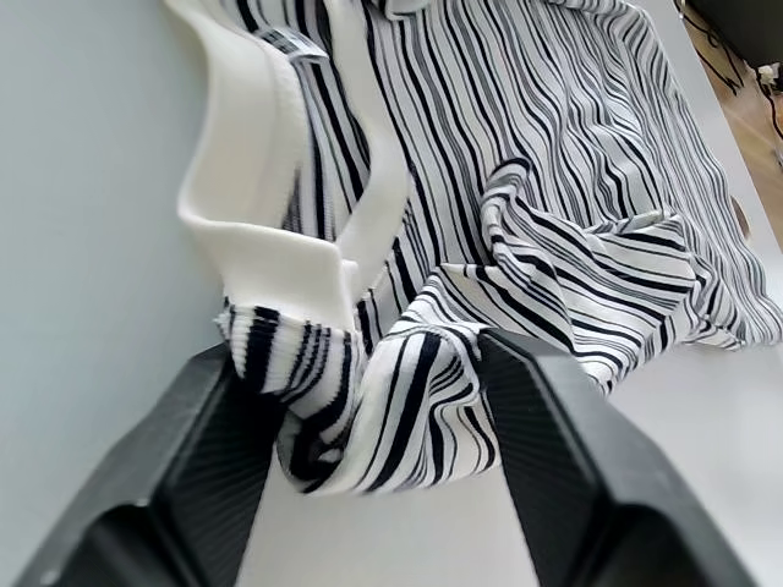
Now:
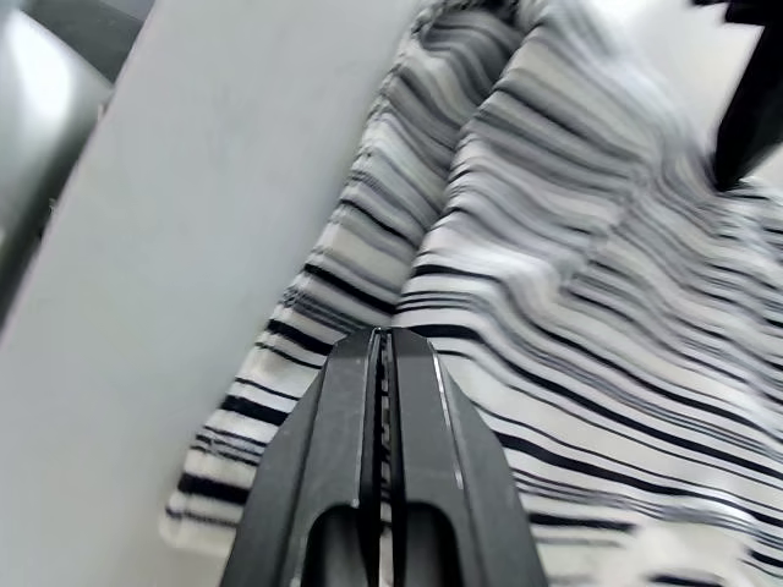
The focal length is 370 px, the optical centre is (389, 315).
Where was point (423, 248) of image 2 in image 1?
out of view
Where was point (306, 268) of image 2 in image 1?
moved
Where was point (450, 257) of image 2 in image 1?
out of view
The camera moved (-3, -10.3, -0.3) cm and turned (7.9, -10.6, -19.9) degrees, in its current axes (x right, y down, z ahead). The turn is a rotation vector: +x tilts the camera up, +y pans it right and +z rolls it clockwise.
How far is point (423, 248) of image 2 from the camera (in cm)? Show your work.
Same point in image 1: out of view, so can't triangulate
Depth ≈ 10.9 cm
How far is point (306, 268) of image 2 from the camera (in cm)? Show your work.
Same point in image 1: it moved, so can't triangulate
Depth ≈ 10.4 cm
